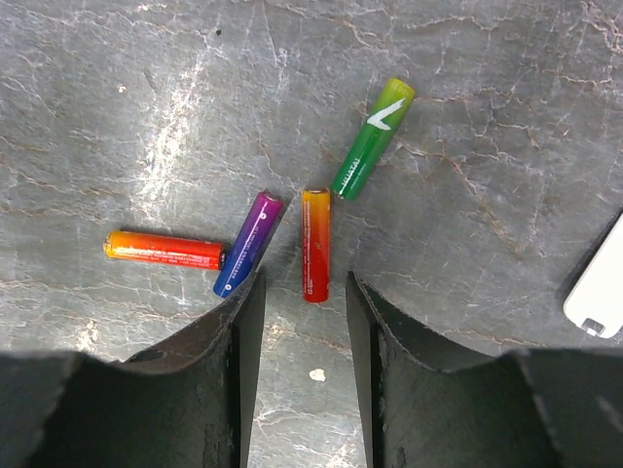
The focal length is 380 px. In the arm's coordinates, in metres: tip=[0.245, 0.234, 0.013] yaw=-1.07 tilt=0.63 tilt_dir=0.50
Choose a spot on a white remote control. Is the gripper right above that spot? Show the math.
White remote control: at (594, 304)
Going straight down, the gripper lands at: (304, 281)
Error right in the picture ≈ 0.114 m
Error up in the picture ≈ -0.010 m
Picture right, in the arm's axes = (cos(yaw), sin(yaw)) = (cos(-1.07), sin(-1.07)) = (0.480, -0.877)
Picture up, in the arm's axes = (-sin(yaw), cos(yaw)) = (0.877, 0.480)
Move = error right · picture right + error up · picture up = 0.114 · (0.480, -0.877) + (-0.010) · (0.877, 0.480) = (0.046, -0.105) m
New position = tip + move = (0.245, 0.234) + (0.046, -0.105) = (0.291, 0.129) m
Distance to move = √(0.046² + (-0.105)²) = 0.115 m
Lined up (within 0.02 m)? 0.115 ≥ 0.02, so no
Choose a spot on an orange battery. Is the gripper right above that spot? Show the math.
Orange battery: at (130, 246)
Going straight down, the gripper lands at: (304, 281)
Error right in the picture ≈ -0.064 m
Error up in the picture ≈ 0.017 m
Picture right, in the arm's axes = (cos(yaw), sin(yaw)) = (cos(-1.07), sin(-1.07)) = (0.480, -0.877)
Picture up, in the arm's axes = (-sin(yaw), cos(yaw)) = (0.877, 0.480)
Move = error right · picture right + error up · picture up = -0.064 · (0.480, -0.877) + 0.017 · (0.877, 0.480) = (-0.016, 0.064) m
New position = tip + move = (0.245, 0.234) + (-0.016, 0.064) = (0.229, 0.298) m
Distance to move = √((-0.016)² + 0.064²) = 0.066 m
Lined up (within 0.02 m)? 0.066 ≥ 0.02, so no
